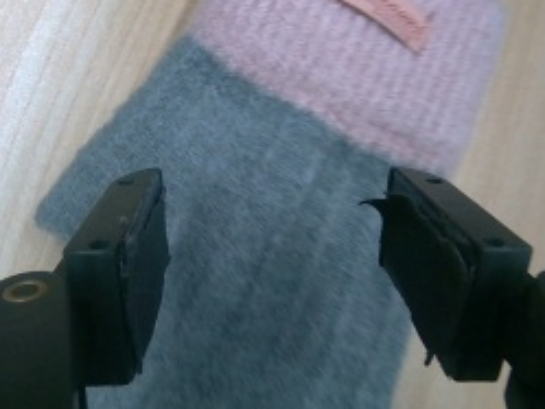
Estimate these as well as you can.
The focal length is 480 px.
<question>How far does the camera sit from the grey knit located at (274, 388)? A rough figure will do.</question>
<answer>Roughly 13 cm</answer>
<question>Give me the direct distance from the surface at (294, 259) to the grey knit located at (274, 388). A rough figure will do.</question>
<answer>Roughly 4 cm</answer>
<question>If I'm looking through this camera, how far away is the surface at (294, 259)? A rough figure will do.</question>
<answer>Roughly 14 cm</answer>
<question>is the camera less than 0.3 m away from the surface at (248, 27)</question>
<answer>Yes</answer>
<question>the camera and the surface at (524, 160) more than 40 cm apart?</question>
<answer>No</answer>
